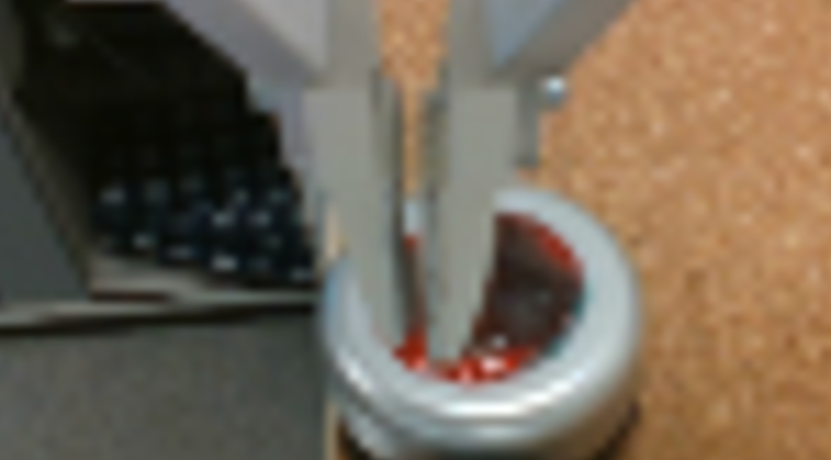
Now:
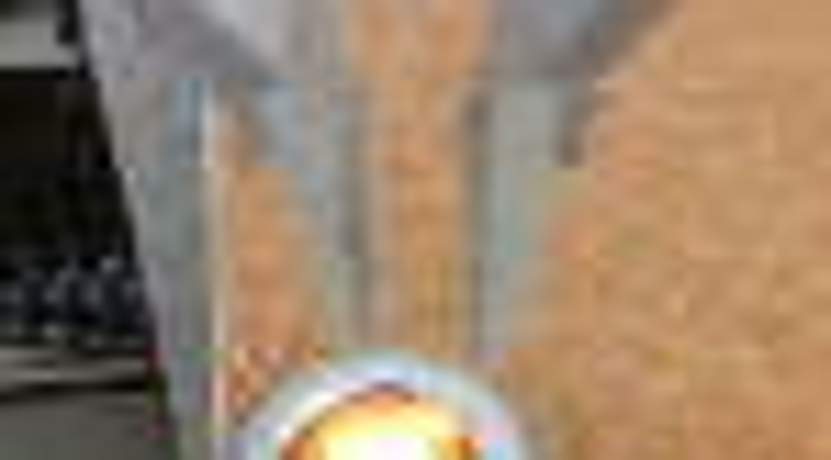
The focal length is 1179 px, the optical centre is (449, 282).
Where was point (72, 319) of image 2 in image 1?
[240, 249]
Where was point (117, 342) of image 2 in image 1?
[281, 273]
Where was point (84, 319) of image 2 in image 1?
[250, 249]
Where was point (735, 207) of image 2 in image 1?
out of view
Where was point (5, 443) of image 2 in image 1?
[178, 364]
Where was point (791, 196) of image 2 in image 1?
out of view
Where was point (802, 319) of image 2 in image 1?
out of view
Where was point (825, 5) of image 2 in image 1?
out of view
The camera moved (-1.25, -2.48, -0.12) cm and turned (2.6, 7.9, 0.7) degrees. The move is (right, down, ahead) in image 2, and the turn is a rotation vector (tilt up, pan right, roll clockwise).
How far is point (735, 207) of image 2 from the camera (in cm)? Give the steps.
Match in image 1: out of view, so can't triangulate
Depth ≈ 34.5 cm
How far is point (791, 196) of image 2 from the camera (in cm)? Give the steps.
Match in image 1: out of view, so can't triangulate
Depth ≈ 34.8 cm
